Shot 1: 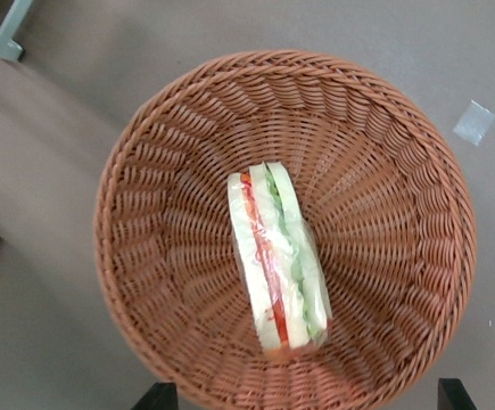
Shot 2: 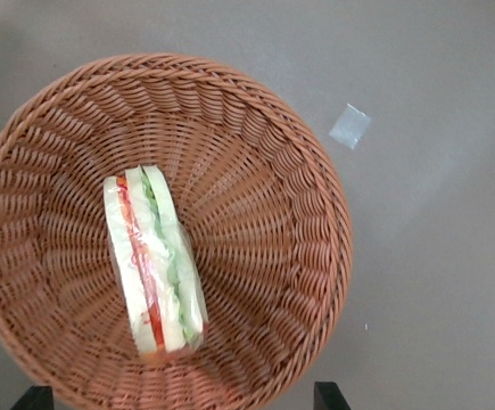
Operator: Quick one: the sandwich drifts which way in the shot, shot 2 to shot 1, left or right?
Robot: Right.
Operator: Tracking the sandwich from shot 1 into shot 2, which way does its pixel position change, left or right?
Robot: Left.
